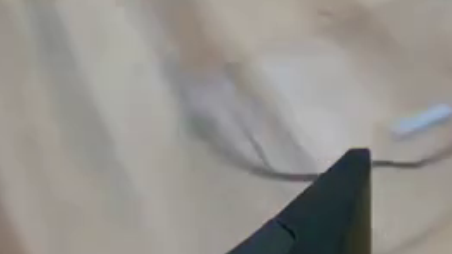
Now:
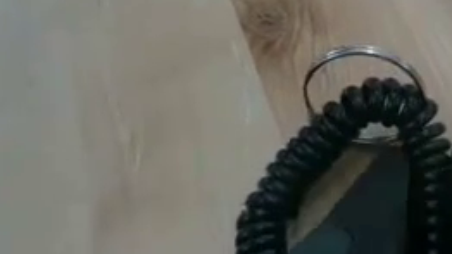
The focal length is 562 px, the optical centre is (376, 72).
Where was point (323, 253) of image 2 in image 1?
on the gripper
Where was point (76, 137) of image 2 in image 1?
out of view
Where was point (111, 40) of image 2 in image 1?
out of view
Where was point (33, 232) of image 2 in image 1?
out of view
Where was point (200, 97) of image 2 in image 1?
out of view
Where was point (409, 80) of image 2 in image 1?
out of view
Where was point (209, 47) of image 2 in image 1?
out of view
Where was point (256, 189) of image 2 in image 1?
out of view
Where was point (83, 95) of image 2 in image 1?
out of view
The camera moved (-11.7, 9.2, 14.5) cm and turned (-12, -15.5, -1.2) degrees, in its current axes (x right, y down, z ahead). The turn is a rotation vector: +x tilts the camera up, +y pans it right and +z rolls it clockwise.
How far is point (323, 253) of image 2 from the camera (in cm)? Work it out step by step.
Match in image 1: it moves with the camera, so can't triangulate
Depth by eye ≈ 6.5 cm
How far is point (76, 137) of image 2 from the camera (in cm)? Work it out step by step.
Match in image 1: out of view, so can't triangulate
Depth by eye ≈ 10.3 cm
